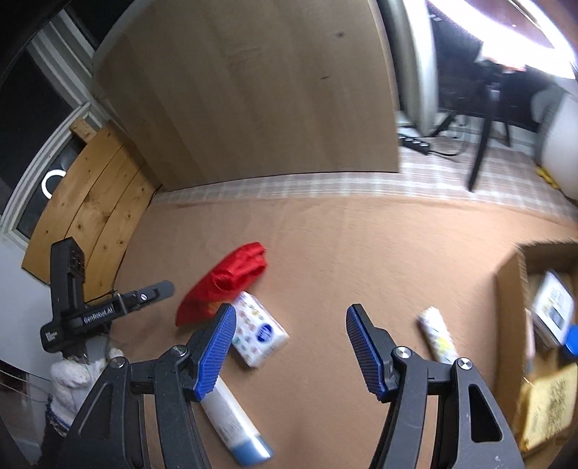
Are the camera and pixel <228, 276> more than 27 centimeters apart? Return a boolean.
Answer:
False
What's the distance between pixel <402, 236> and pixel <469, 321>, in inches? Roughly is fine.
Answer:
Looks like 5 inches.
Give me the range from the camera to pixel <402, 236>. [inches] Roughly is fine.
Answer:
The camera is 10 inches from pixel <402, 236>.
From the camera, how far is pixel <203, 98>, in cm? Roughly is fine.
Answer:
It's 29 centimeters away.
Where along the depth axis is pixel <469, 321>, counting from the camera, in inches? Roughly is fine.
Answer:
That's 7 inches.
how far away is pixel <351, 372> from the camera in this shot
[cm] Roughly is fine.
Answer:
I'd say 20 centimeters.
